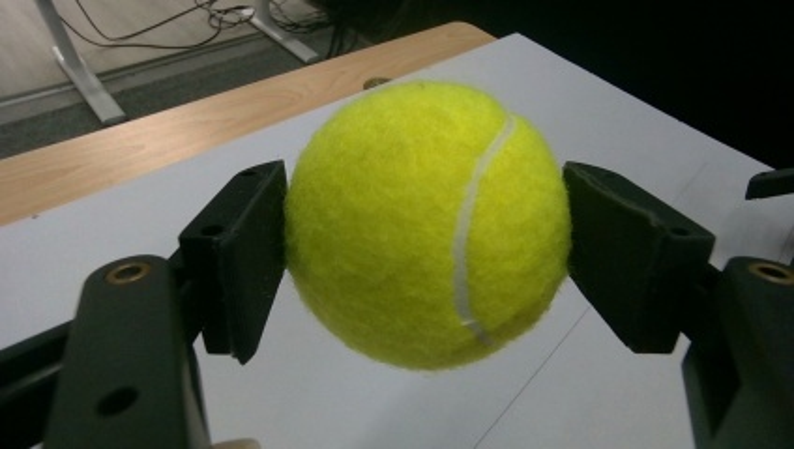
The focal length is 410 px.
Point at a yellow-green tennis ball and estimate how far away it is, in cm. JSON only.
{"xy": [427, 219], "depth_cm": 7.9}
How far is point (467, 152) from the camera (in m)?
0.08
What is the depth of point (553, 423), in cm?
23.6
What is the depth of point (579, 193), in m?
0.10
